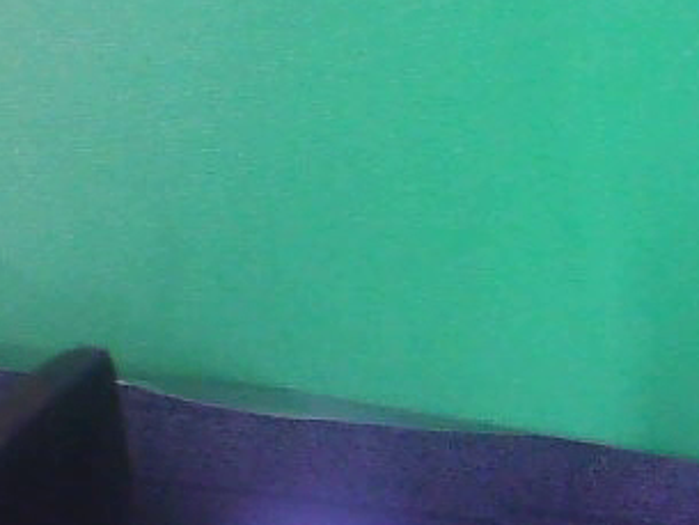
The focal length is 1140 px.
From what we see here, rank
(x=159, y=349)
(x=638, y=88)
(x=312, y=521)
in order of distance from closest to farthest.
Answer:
1. (x=638, y=88)
2. (x=159, y=349)
3. (x=312, y=521)

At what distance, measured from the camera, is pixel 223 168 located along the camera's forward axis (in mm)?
366

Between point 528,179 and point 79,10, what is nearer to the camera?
point 528,179

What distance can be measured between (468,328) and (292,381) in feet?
0.181

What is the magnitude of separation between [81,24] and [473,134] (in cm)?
13.3

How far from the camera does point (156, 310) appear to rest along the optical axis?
14.41 inches

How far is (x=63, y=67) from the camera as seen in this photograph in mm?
380

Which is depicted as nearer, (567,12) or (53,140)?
(567,12)

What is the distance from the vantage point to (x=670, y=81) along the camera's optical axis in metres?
0.341

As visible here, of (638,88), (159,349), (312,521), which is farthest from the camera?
(312,521)

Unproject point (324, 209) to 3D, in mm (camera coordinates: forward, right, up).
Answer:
(359, -8, 16)

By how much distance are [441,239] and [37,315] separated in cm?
12.6

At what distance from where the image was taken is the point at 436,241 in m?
0.351

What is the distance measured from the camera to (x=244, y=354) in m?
0.360

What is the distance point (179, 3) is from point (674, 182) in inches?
6.64

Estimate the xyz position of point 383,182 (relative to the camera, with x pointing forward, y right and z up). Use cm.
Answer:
(35.6, 1.0, 2.5)

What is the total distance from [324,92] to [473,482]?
22.75 inches

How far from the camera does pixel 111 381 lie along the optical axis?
0.123 m

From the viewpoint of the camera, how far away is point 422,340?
0.349m

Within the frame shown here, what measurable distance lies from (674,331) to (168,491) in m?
0.662

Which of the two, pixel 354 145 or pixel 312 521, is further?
pixel 312 521

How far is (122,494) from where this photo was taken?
12.7 centimetres

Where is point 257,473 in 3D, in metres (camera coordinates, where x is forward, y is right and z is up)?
(0.921, -0.067, -0.158)
